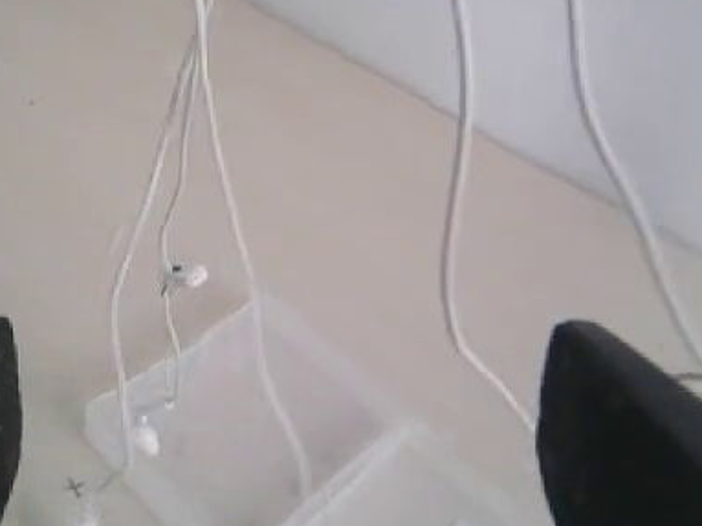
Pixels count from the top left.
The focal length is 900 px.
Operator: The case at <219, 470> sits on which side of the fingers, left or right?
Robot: Should be left.
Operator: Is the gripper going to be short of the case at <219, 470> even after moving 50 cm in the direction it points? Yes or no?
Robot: No.
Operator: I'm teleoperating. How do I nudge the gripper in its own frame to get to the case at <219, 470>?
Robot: The gripper should go 2.3 cm to the left, 19.8 cm down and 21.0 cm forward.
